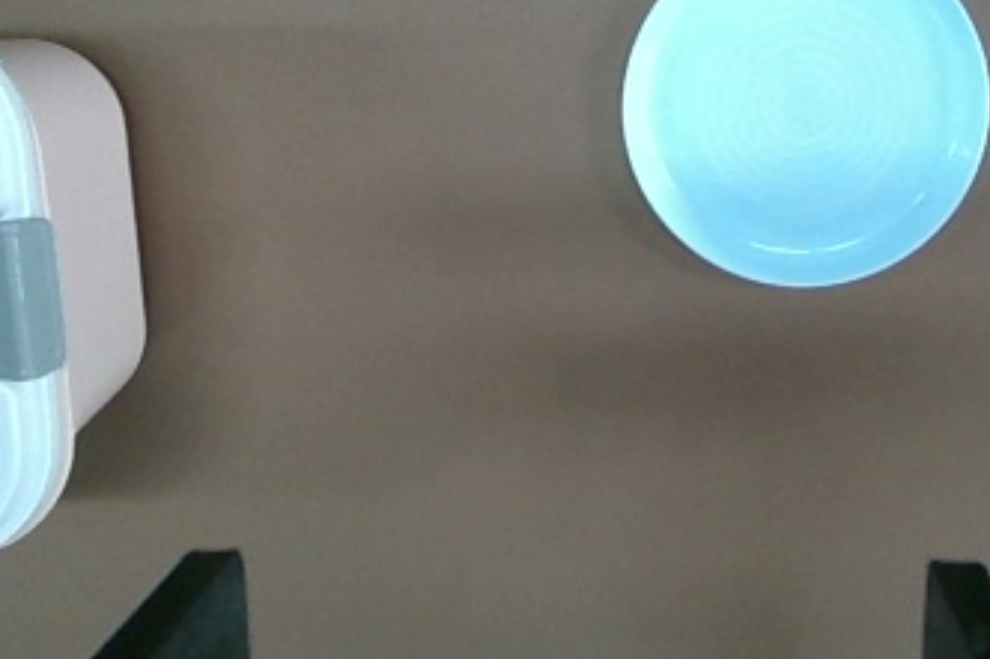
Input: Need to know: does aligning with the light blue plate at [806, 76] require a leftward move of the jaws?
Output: no
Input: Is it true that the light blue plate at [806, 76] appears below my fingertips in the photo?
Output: no
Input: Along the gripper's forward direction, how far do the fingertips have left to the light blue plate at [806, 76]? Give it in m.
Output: 0.434 m
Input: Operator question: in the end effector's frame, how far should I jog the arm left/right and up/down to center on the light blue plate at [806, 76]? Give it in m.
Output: 0.083 m right; 0.057 m up
